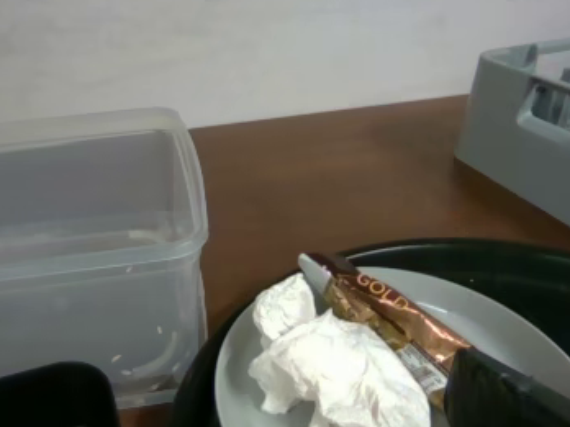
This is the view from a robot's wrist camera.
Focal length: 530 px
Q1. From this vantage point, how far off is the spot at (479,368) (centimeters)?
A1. Approximately 9.4 cm

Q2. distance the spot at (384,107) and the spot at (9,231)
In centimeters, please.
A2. Approximately 47.1 cm

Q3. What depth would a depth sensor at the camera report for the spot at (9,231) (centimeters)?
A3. Approximately 40.5 cm

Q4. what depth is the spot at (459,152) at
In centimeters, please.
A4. Approximately 56.4 cm

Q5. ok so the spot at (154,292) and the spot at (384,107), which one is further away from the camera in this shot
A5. The spot at (384,107)

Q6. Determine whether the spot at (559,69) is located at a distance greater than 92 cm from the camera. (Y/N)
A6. N

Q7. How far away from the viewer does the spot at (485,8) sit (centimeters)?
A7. Approximately 67.2 cm

